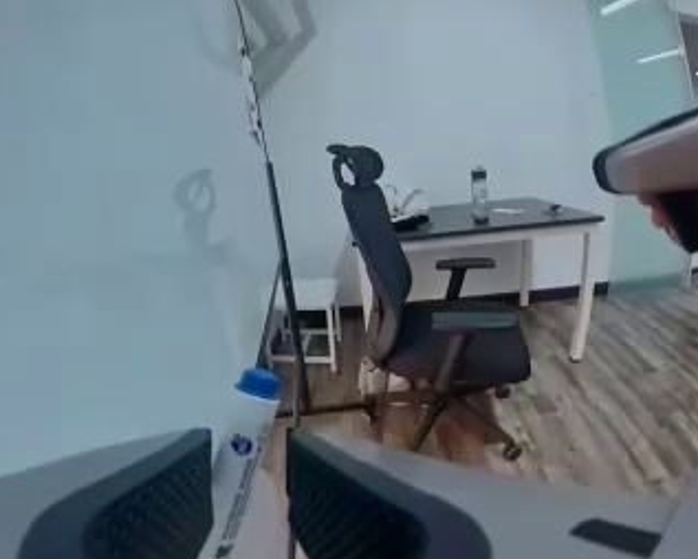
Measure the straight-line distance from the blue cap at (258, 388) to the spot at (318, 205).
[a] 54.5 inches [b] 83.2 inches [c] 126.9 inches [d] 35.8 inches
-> b
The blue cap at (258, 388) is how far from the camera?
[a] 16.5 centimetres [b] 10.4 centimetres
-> b
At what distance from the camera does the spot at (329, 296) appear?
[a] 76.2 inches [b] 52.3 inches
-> a
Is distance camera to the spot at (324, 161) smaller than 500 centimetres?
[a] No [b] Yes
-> b
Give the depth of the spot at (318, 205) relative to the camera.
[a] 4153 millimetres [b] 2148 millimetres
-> b
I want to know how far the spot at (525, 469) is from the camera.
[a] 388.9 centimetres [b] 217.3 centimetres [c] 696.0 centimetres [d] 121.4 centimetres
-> d
